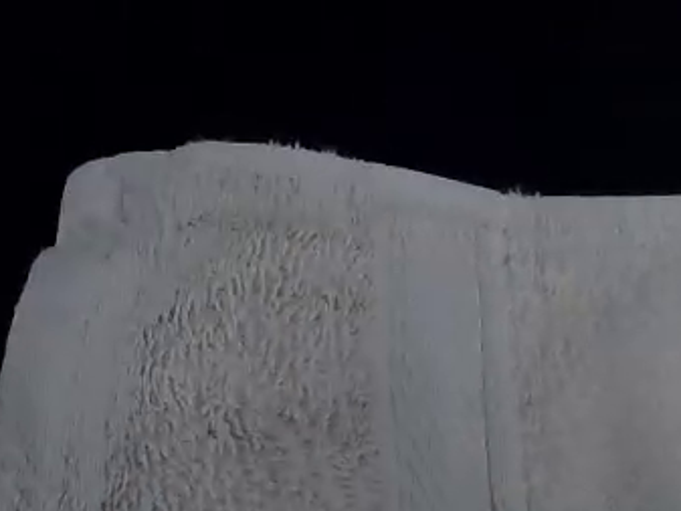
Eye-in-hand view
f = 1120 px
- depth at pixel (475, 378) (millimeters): 189
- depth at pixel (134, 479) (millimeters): 161
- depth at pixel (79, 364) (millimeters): 164
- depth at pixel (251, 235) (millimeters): 183
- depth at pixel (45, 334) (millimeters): 164
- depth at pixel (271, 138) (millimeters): 194
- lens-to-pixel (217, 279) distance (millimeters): 178
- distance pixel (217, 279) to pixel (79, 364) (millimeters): 27
